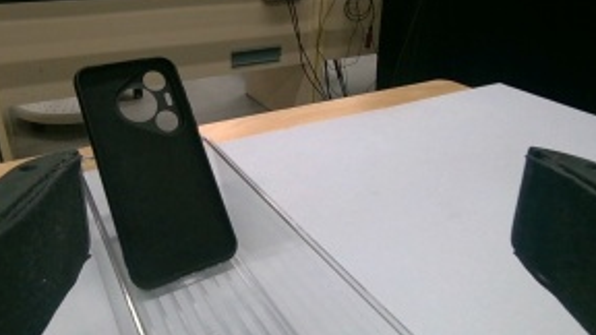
[request] Length of the black phone case seen at (172, 226) (longest side)?
[reply] Around 163 mm
[request] I'm curious how wide the black phone case seen at (172, 226) is.
[reply] Around 77 mm
[request] How far back from the lens is the black phone case seen at (172, 226)?
[reply] Around 318 mm
